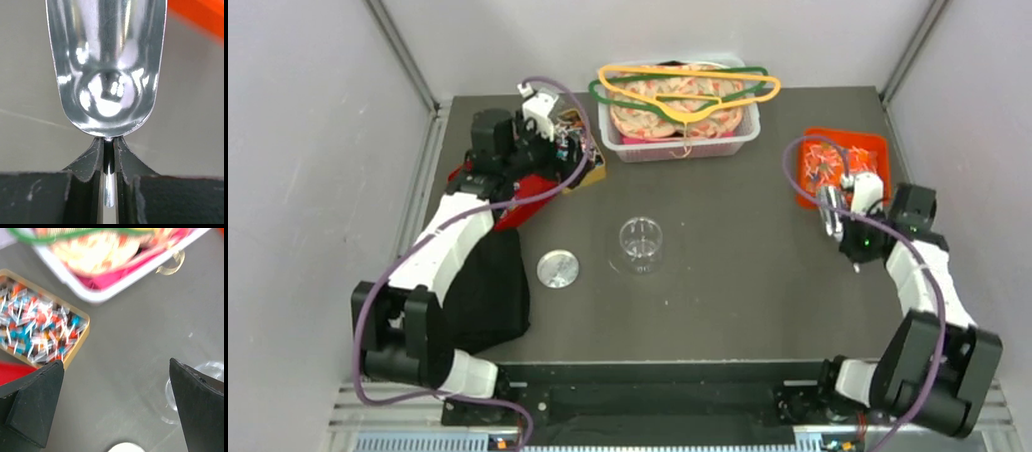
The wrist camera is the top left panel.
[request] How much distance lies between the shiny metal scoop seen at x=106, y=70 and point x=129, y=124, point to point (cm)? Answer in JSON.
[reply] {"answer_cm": 3.8}
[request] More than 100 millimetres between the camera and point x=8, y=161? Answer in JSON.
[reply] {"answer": true}
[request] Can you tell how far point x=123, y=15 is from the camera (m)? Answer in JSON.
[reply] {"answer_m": 0.102}
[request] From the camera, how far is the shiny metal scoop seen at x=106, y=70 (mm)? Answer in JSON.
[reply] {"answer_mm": 111}
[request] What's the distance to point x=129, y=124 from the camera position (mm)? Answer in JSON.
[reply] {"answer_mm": 121}
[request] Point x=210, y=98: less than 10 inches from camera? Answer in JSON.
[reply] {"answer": true}
